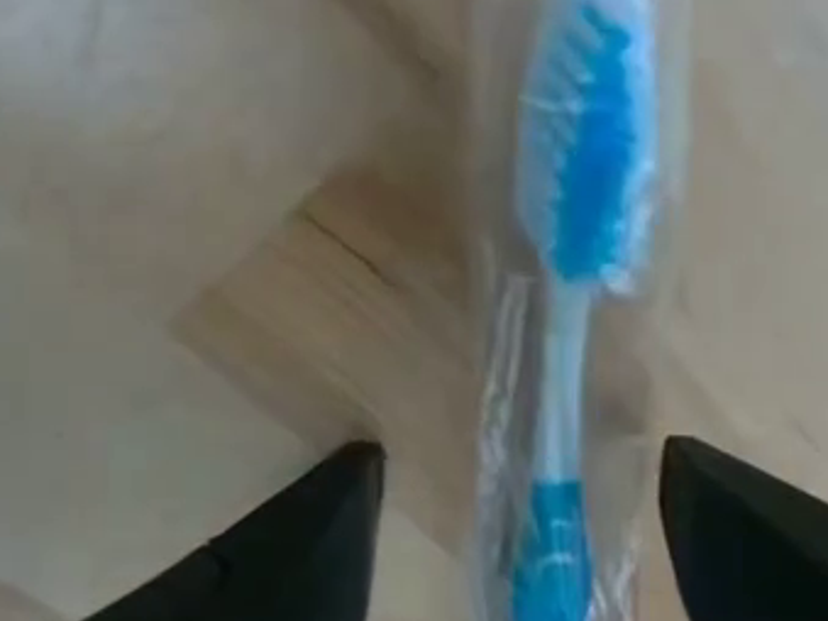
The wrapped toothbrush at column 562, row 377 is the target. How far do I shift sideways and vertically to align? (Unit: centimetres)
right 0.2, up 1.9

